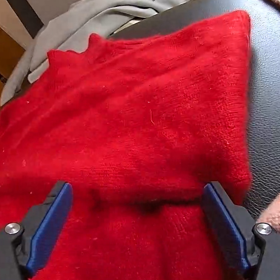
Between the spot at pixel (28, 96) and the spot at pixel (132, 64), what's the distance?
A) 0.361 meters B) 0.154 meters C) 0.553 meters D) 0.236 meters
D) 0.236 meters
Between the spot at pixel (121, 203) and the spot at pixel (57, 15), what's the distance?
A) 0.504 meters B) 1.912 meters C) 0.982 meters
C) 0.982 meters
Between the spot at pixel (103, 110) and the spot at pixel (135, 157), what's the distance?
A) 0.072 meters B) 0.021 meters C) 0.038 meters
A) 0.072 meters
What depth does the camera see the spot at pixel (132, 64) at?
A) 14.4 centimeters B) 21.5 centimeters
B) 21.5 centimeters
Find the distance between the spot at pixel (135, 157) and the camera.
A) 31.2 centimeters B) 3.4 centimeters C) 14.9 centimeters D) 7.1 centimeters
C) 14.9 centimeters
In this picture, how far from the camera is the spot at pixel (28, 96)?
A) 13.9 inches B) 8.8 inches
A) 13.9 inches
